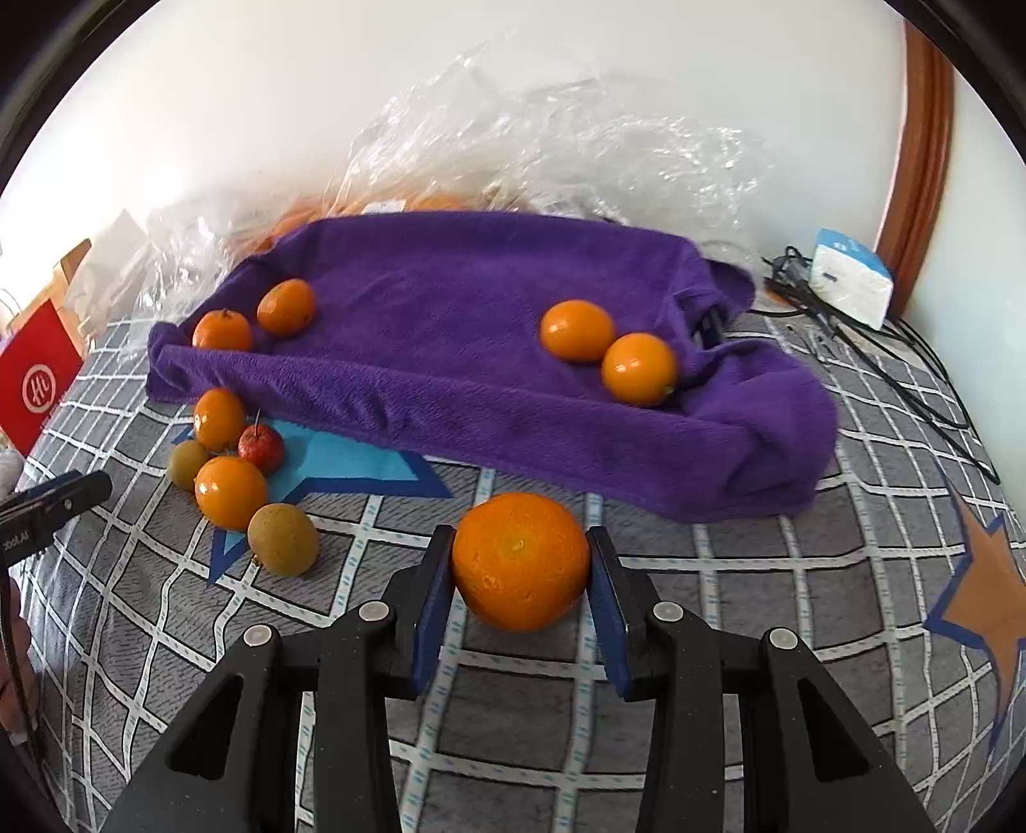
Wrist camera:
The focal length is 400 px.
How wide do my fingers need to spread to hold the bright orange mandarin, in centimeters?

About 3.7 cm

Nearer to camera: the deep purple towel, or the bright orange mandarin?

The bright orange mandarin

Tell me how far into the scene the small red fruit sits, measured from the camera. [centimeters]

About 14.7 cm

